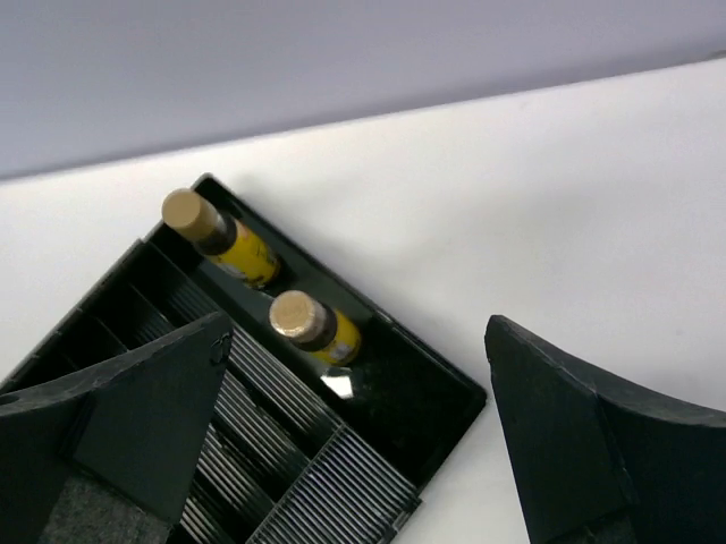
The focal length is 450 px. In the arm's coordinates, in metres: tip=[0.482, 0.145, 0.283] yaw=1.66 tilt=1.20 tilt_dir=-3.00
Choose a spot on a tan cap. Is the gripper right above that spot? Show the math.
Tan cap: pixel (187, 212)
Going straight down, the gripper lands at: (411, 383)
Error right in the picture ≈ -0.134 m
Error up in the picture ≈ 0.098 m
Picture right, in the arm's axes = (cos(yaw), sin(yaw)) = (cos(1.66), sin(1.66)) = (-0.089, 0.996)
Picture up, in the arm's axes = (-sin(yaw), cos(yaw)) = (-0.996, -0.089)
Move = error right × picture right + error up × picture up = -0.134 × (-0.089, 0.996) + 0.098 × (-0.996, -0.089) = (-0.086, -0.142) m
New position = tip + move = (0.482, 0.145) + (-0.086, -0.142) = (0.396, 0.003) m
Distance to move = √((-0.086)² + (-0.142)²) = 0.166 m
Lined up (within 0.02 m)? 0.166 ≥ 0.02, so no
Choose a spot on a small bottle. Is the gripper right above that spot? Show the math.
Small bottle: pixel (216, 232)
Going straight down, the gripper lands at: (411, 383)
Error right in the picture ≈ -0.128 m
Error up in the picture ≈ 0.096 m
Picture right, in the arm's axes = (cos(yaw), sin(yaw)) = (cos(1.66), sin(1.66)) = (-0.089, 0.996)
Picture up, in the arm's axes = (-sin(yaw), cos(yaw)) = (-0.996, -0.089)
Move = error right × picture right + error up × picture up = -0.128 × (-0.089, 0.996) + 0.096 × (-0.996, -0.089) = (-0.084, -0.136) m
New position = tip + move = (0.482, 0.145) + (-0.084, -0.136) = (0.398, 0.009) m
Distance to move = √((-0.084)² + (-0.136)²) = 0.160 m
Lined up (within 0.02 m)? 0.160 ≥ 0.02, so no
